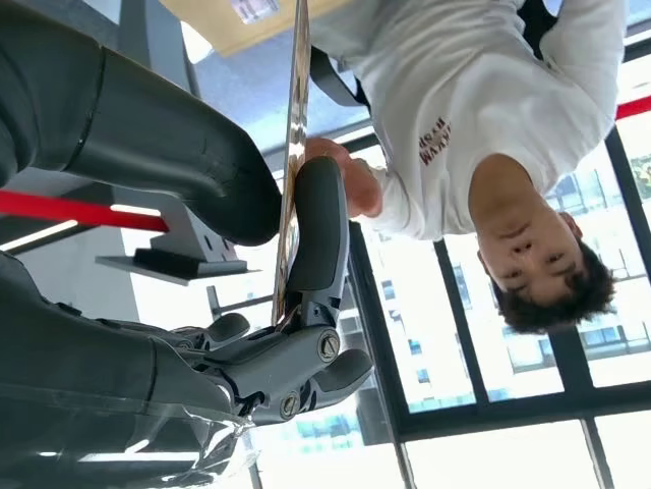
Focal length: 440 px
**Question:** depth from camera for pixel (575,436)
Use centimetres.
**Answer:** 317.5 cm or so.

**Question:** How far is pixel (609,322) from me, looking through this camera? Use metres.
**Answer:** It's roughly 3.051 m from the lens.

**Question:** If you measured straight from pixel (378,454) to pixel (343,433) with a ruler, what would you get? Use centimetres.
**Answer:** Just about 32.7 cm.

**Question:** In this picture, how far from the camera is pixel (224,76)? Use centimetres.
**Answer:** Approximately 224.3 cm.

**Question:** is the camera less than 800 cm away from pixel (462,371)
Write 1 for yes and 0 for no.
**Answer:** 1

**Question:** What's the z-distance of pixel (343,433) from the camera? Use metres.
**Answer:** Its depth is about 3.663 m.

